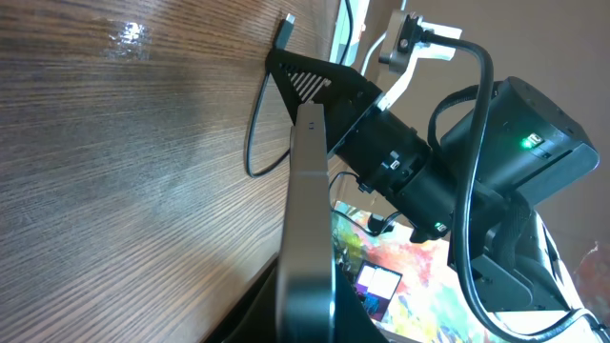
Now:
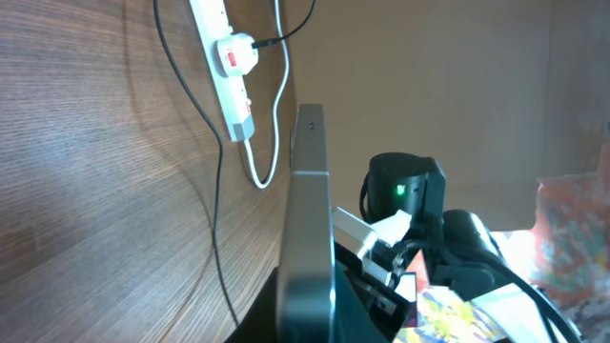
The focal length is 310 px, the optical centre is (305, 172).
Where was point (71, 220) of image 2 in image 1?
[183, 49]
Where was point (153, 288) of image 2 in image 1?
[217, 170]
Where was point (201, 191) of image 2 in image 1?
hidden
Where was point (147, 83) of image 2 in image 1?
out of view
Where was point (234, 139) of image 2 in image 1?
[333, 61]
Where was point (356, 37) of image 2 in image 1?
[481, 14]
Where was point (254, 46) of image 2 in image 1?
out of view
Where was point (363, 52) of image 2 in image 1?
[480, 34]
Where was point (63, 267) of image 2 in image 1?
[159, 97]
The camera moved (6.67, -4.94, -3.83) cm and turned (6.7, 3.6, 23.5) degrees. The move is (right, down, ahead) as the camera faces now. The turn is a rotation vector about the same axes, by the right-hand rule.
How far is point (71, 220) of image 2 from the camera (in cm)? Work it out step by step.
Same point in image 1: (183, 49)
Lens distortion: small
With the camera's turn undone = (183, 49) rotated by (-6.7, -3.6, -23.5) degrees = (132, 147)
Parallax in y = 147 − 220 = -73 px
Pixels from centre = 147 − 172 = -25 px
Depth = (focal length × move down − pixels from centre × move ahead) / parallax = (310 × (-4.94) − (-25) × (-3.83)) / (-73) = (-1531.4 − 95.75) / (-73) = -1627.15 / (-73) = 22.3 cm
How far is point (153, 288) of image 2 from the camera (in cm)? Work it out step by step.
Same point in image 1: (217, 170)
Lens distortion: small
With the camera's turn undone = (217, 170) rotated by (-6.7, -3.6, -23.5) degrees = (209, 246)
Parallax in x = 209 − 153 = 56 px
Pixels from centre = 209 − 305 = -96 px
Depth = (focal length × move right − pixels from centre × move ahead) / parallax = (310 × 6.67 − (-96) × (-3.83)) / 56 = (2067.7 − 367.68) / 56 = 1700.02 / 56 = 30.4 cm
